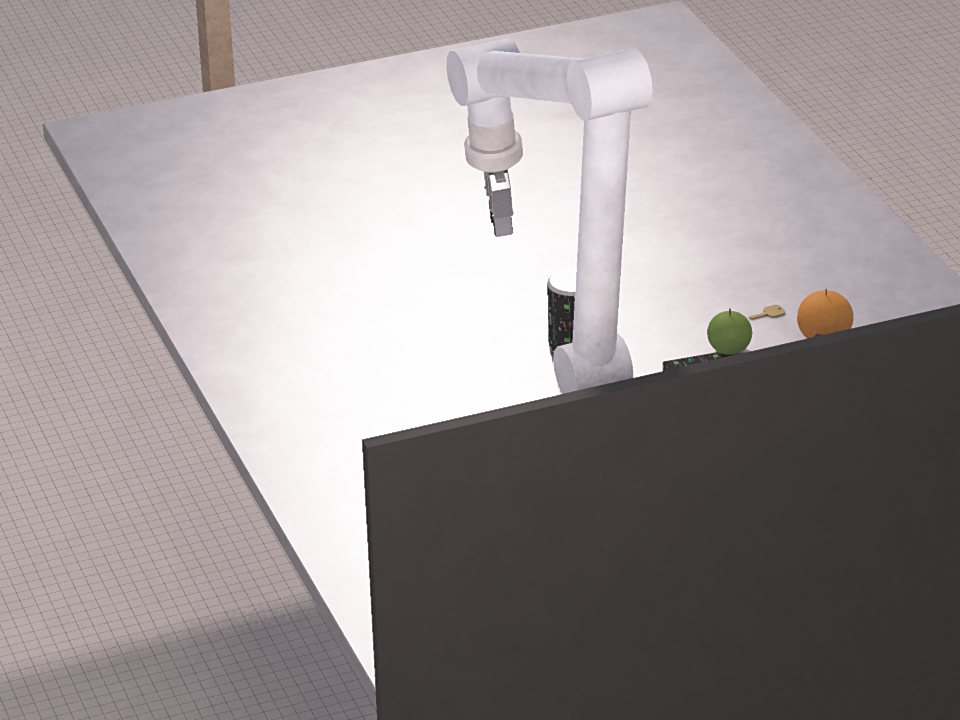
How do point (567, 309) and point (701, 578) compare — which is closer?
point (701, 578)

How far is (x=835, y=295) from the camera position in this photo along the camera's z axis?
191.42 inches

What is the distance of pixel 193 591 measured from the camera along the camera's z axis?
589.5cm

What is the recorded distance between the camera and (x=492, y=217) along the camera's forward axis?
186.24 inches

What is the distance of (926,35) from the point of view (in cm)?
764.8

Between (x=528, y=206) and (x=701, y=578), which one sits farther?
(x=528, y=206)

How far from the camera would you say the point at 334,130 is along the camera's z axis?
5492mm

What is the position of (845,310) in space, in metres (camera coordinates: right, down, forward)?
(0.518, -0.070, 4.851)

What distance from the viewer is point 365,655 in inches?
168.62

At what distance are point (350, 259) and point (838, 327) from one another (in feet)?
2.516

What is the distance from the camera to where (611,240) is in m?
4.390

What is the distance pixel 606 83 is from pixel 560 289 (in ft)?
2.110

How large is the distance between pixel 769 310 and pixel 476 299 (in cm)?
43.0

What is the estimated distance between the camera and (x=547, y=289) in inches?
190.87

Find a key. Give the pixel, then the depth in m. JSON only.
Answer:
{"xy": [770, 312], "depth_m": 4.962}

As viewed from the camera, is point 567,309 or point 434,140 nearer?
point 567,309

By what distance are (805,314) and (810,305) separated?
1.5 centimetres

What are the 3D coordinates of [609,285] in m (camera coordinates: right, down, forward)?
(0.168, -0.097, 4.436)
